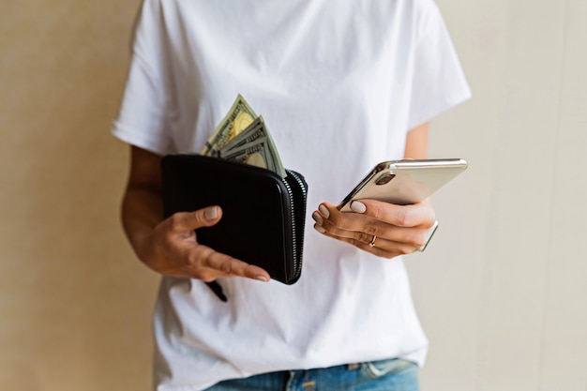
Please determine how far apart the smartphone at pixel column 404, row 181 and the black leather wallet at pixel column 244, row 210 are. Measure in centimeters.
17.4

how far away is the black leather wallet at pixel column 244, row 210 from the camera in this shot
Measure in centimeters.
96.2

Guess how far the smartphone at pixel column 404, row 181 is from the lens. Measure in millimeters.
889

